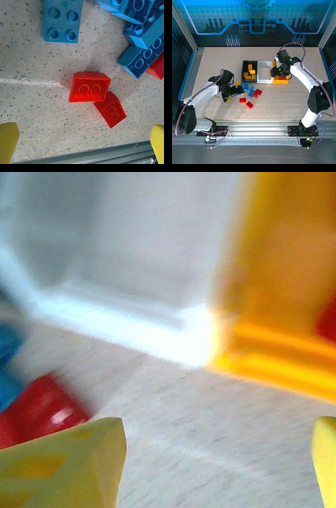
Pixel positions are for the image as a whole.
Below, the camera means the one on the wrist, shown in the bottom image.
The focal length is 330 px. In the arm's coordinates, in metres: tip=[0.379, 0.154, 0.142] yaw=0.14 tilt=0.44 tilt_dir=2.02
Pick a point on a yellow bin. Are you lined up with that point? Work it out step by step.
Yellow bin: at (304, 351)
Where the gripper would land: (240, 366)
Offset right in the image ~ 0.036 m
Offset up in the image ~ 0.007 m
Image right, in the arm's axes = (cos(yaw), sin(yaw)) = (cos(0.14), sin(0.14)) = (0.990, 0.140)
Image up, in the arm's axes = (-sin(yaw), cos(yaw)) = (-0.140, 0.990)
Move = offset right * image right + offset up * image up = 0.036 * (0.990, 0.140) + 0.007 * (-0.140, 0.990) = (0.035, 0.012) m
Goal = tip + move = (0.379, 0.154) + (0.035, 0.012) = (0.414, 0.166) m
Length of the move = sqrt(0.035**2 + 0.012**2) = 0.037 m
Lined up (within 0.02 m)? 0.037 >= 0.02, so no
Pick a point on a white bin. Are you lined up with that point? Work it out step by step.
White bin: at (112, 218)
Where the gripper would land: (240, 366)
Offset right in the image ~ -0.093 m
Offset up in the image ~ 0.097 m
Image right, in the arm's axes = (cos(yaw), sin(yaw)) = (cos(0.14), sin(0.14)) = (0.990, 0.140)
Image up, in the arm's axes = (-sin(yaw), cos(yaw)) = (-0.140, 0.990)
Move = offset right * image right + offset up * image up = -0.093 * (0.990, 0.140) + 0.097 * (-0.140, 0.990) = (-0.106, 0.083) m
Goal = tip + move = (0.379, 0.154) + (-0.106, 0.083) = (0.273, 0.237) m
Length of the move = sqrt((-0.106)**2 + 0.083**2) = 0.135 m
Lined up (within 0.02 m)? 0.135 >= 0.02, so no
